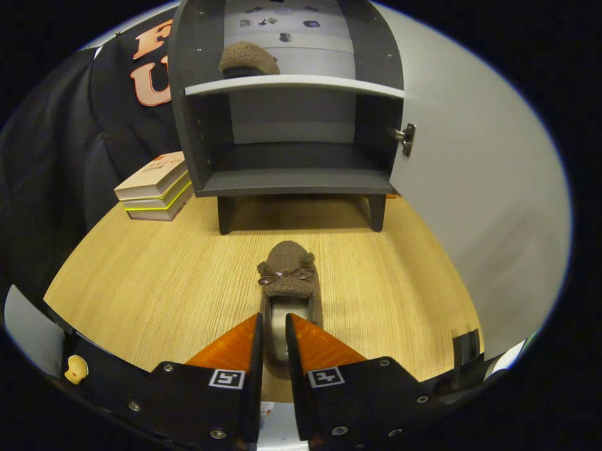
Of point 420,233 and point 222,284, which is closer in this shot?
point 222,284

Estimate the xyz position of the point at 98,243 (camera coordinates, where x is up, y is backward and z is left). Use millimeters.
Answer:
(-46, -333, 514)

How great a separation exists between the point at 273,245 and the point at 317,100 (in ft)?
1.398

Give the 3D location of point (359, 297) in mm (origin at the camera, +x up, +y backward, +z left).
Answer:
(-116, -271, -86)

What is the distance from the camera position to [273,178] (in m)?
0.324

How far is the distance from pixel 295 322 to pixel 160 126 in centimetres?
86.3

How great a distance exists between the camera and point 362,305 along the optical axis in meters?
0.260

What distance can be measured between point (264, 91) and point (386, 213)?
17.62 inches

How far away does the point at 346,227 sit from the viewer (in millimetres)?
399

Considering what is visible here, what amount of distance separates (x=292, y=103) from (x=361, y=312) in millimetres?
532

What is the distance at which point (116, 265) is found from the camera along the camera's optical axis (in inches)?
11.32

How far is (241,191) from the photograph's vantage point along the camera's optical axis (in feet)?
0.975

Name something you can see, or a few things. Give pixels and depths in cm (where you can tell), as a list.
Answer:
- shoe cabinet (296, 100): 43.0 cm
- brown fuzzy shoe (290, 281)

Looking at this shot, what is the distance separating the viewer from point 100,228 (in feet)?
1.244

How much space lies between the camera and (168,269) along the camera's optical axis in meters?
0.298

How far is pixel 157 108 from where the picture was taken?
50.8cm

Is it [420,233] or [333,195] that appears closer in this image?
[420,233]

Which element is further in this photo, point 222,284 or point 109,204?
point 109,204
